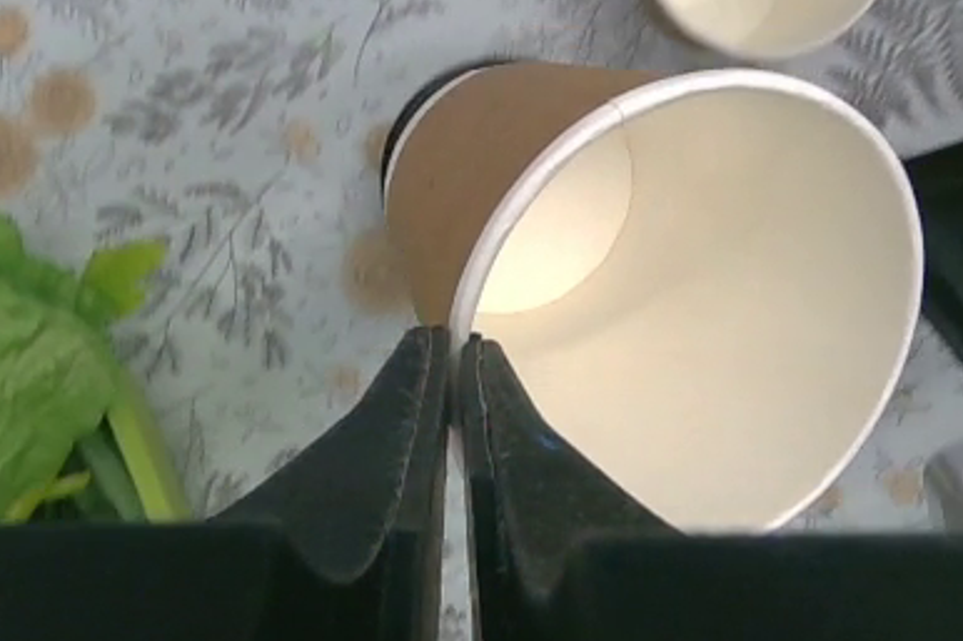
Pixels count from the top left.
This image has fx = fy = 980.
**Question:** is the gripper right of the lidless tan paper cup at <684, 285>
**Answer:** nope

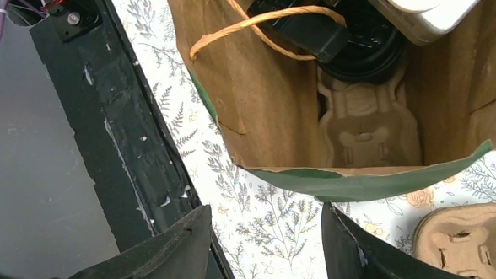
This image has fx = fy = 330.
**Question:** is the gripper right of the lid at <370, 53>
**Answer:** nope

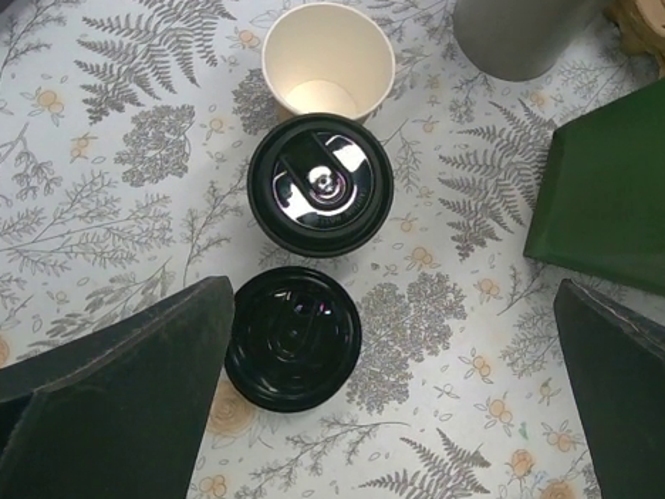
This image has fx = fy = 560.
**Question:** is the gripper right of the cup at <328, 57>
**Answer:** yep

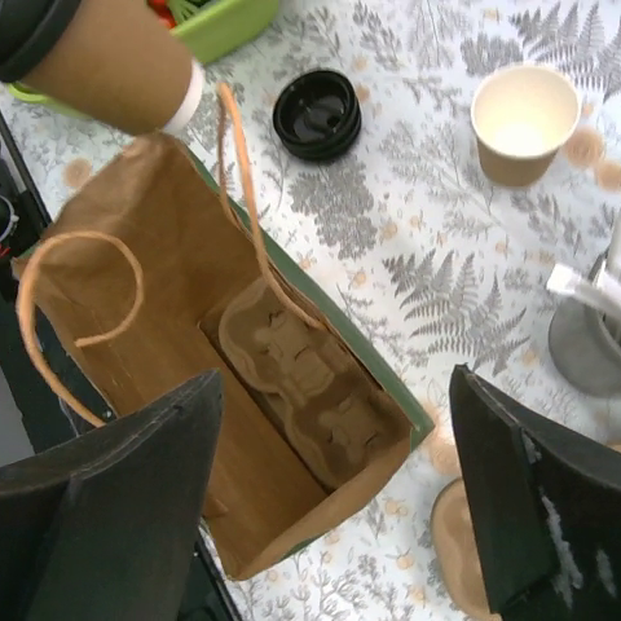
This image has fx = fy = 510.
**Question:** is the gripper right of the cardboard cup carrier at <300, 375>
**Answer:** yep

